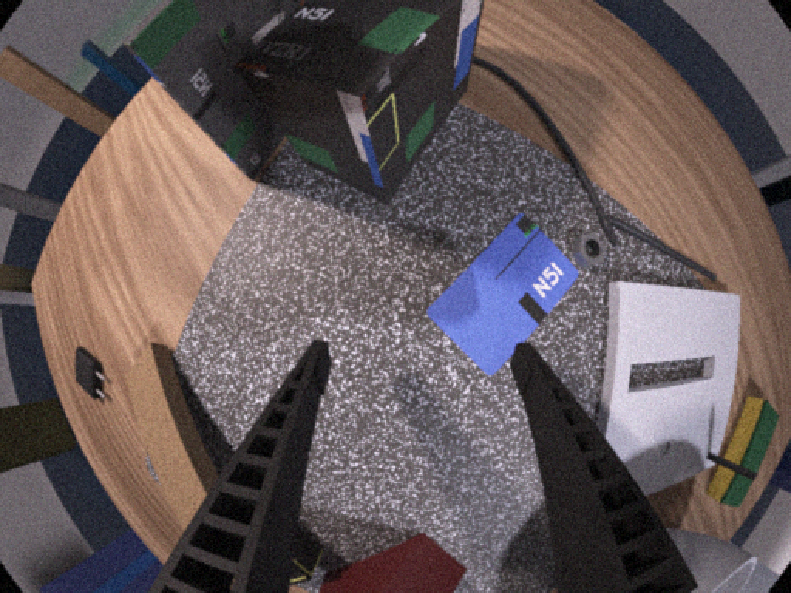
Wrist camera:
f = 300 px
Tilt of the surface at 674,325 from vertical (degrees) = 90
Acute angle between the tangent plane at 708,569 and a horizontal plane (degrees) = 85
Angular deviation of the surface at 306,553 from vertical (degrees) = 0
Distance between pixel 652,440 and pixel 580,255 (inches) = 5.8
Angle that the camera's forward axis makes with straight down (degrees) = 5
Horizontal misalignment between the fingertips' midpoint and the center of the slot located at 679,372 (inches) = 7.6
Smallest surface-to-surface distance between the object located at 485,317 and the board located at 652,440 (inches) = 1.0
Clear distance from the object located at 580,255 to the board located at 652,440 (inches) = 0.6
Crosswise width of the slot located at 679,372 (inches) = 0.7
